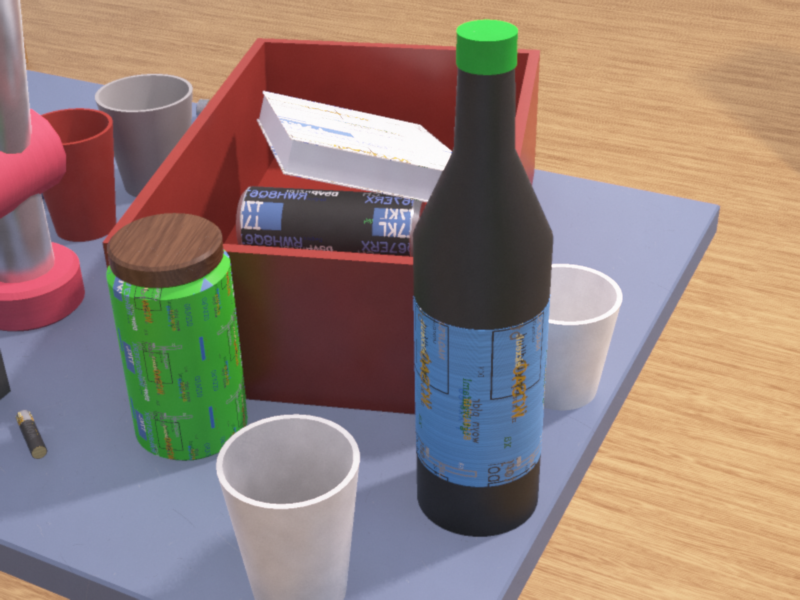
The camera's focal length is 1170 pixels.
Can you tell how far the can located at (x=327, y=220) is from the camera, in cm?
It's about 84.1 centimeters away.
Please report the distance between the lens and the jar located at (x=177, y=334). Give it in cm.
70.6 centimeters.
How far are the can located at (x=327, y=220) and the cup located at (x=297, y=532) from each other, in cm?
The distance is about 29.9 centimeters.
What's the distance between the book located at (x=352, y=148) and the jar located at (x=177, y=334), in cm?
~19.9 centimeters
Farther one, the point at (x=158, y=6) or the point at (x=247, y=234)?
My answer is the point at (x=158, y=6).
